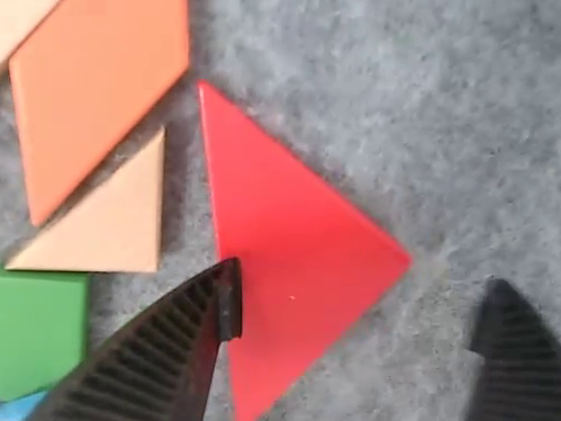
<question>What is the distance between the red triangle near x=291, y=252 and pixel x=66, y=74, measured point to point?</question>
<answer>2.5 inches</answer>
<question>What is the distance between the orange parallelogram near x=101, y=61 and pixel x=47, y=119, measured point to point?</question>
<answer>0.6 inches</answer>
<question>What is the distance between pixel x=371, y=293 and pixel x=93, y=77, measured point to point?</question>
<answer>3.3 inches</answer>
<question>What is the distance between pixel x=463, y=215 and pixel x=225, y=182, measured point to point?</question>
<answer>2.6 inches</answer>
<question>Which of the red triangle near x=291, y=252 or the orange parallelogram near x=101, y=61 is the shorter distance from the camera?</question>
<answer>The orange parallelogram</answer>
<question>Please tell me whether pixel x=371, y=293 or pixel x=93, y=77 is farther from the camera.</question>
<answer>Pixel x=371, y=293</answer>
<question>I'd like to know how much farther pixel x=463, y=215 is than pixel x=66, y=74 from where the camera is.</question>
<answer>1.6 inches</answer>
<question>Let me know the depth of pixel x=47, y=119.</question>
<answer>4.0 inches</answer>
